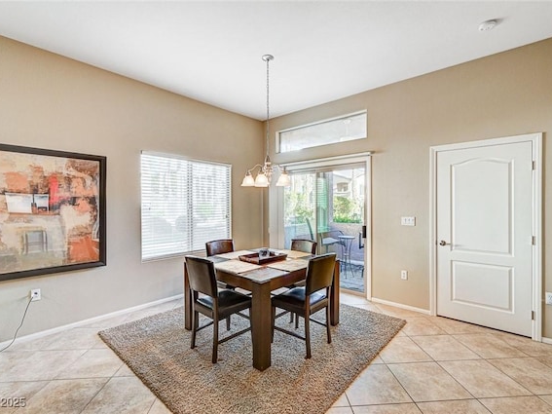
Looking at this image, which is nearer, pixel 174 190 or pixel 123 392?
pixel 123 392

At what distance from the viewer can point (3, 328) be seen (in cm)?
271

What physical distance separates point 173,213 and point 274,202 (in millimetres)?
1859

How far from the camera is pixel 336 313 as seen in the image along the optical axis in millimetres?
3076

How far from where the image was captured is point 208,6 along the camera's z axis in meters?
2.26

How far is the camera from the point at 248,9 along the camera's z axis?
229cm

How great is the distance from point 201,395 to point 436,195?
3244 millimetres

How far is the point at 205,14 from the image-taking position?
2355mm

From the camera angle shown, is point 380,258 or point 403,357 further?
point 380,258

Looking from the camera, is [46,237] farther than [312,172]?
No

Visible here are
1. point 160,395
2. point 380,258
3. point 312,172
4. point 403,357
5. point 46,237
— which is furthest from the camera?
point 312,172

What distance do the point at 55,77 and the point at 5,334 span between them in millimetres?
2684

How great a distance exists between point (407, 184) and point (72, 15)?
3935mm

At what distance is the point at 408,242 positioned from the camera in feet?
11.6

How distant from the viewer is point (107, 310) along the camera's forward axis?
3.38 metres

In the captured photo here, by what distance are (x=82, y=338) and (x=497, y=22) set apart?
200 inches

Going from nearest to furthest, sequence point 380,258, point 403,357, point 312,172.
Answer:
point 403,357
point 380,258
point 312,172

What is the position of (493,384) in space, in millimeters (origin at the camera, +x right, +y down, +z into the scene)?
(1693, 1380, 2068)

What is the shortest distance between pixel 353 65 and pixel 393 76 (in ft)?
2.11

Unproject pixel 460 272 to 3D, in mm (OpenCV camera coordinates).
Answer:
(2191, 775, 3166)

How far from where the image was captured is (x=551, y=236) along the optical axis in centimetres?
262

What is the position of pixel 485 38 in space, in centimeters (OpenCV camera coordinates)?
(209, -168, 265)

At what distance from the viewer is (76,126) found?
314 centimetres
